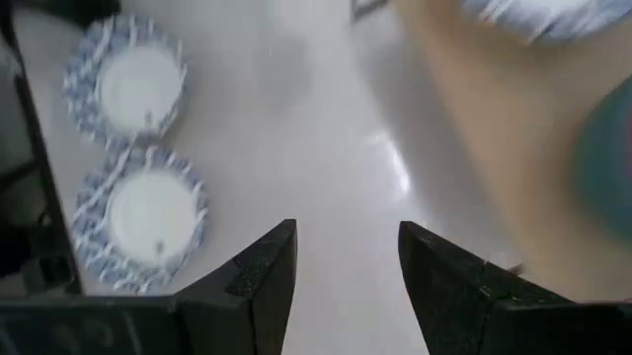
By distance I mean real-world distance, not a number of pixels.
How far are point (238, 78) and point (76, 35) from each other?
28.0cm

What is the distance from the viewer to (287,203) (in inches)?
17.35

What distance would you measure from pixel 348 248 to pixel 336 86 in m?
0.225

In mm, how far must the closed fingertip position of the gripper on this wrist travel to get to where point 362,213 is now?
327

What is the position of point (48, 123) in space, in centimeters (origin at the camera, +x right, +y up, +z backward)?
(-41.6, 8.5, -49.2)

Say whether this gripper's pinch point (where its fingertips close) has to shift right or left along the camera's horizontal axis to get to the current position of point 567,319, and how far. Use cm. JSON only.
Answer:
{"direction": "right", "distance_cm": 2.3}

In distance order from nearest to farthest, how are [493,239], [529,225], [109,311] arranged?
1. [109,311]
2. [529,225]
3. [493,239]

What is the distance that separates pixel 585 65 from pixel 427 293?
1.023 ft

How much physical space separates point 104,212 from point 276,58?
0.334m

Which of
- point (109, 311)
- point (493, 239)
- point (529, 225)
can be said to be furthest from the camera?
point (493, 239)

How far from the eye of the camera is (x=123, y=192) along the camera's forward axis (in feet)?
1.495

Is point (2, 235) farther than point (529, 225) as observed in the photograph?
Yes

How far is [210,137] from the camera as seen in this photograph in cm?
46.0

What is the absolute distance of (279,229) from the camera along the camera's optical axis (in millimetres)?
98

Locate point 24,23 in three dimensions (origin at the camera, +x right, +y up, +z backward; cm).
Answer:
(-47.0, 25.0, -51.1)

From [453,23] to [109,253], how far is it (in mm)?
512

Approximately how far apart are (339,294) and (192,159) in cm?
27.9

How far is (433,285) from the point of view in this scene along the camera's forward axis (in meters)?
0.079

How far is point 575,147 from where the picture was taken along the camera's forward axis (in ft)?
0.889

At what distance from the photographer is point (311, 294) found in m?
0.426

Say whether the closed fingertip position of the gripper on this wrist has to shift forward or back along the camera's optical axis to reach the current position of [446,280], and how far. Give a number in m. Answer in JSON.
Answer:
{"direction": "back", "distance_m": 0.037}

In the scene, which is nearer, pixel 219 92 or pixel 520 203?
pixel 520 203

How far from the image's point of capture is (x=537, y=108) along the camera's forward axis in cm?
27.8

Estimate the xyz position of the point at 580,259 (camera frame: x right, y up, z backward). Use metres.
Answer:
(0.220, -0.068, -0.263)

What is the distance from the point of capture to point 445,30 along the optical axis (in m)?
0.293

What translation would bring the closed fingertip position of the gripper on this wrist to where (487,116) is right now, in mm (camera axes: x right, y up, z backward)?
(141, 73, -172)
